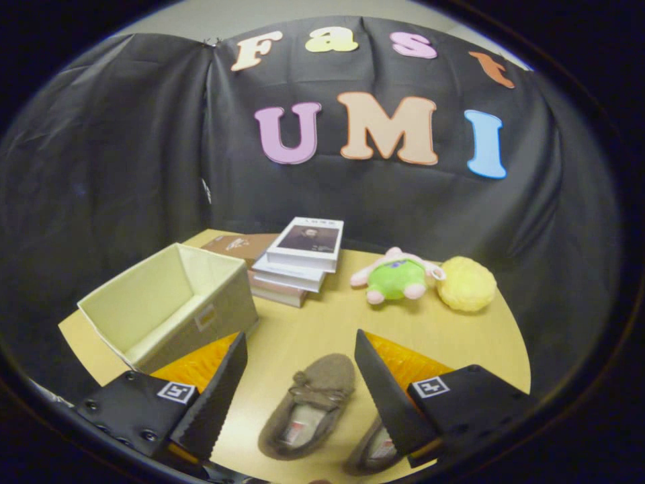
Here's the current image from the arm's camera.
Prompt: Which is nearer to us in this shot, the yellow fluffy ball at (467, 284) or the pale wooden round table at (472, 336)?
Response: pale wooden round table

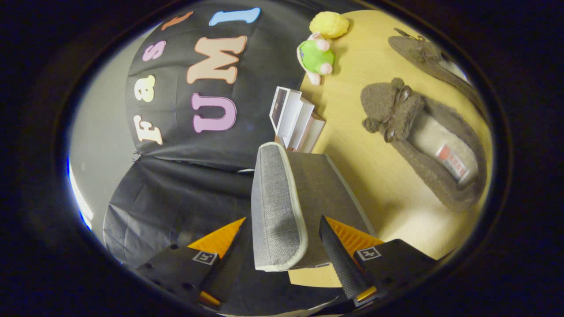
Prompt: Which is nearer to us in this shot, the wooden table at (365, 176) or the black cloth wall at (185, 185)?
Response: wooden table

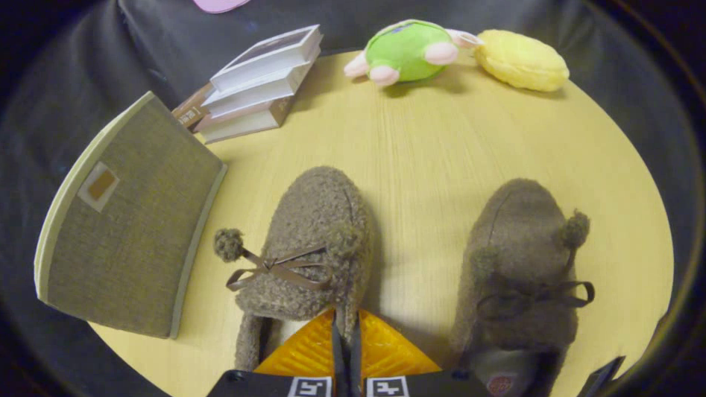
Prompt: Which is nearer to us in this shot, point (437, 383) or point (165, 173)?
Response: point (437, 383)

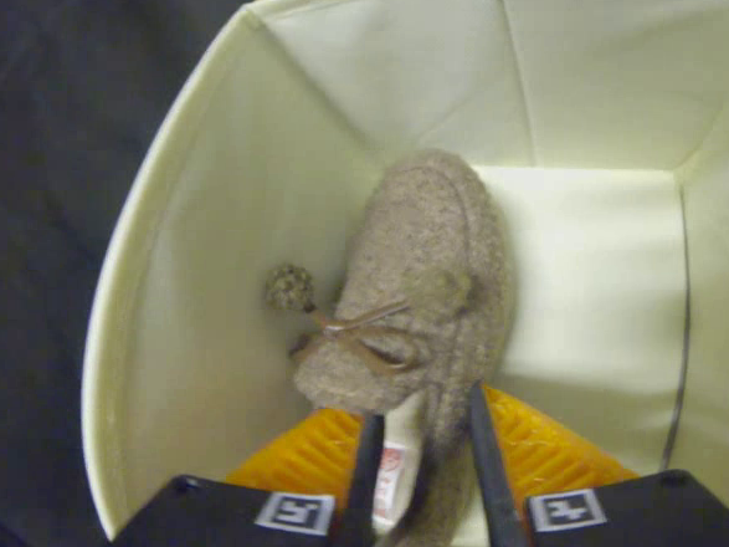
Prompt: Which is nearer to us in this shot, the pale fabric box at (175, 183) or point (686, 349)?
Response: pale fabric box at (175, 183)

